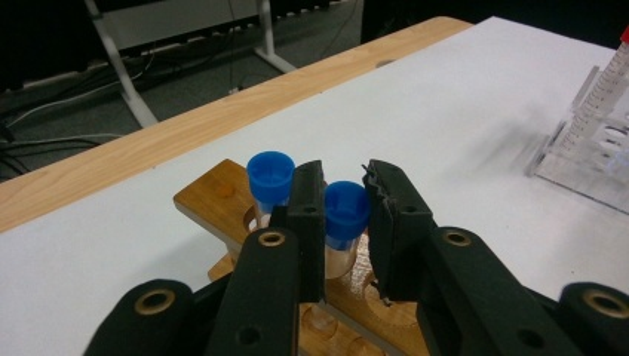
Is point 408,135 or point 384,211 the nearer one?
point 384,211
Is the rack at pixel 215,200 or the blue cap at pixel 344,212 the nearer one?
the blue cap
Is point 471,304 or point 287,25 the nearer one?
point 471,304
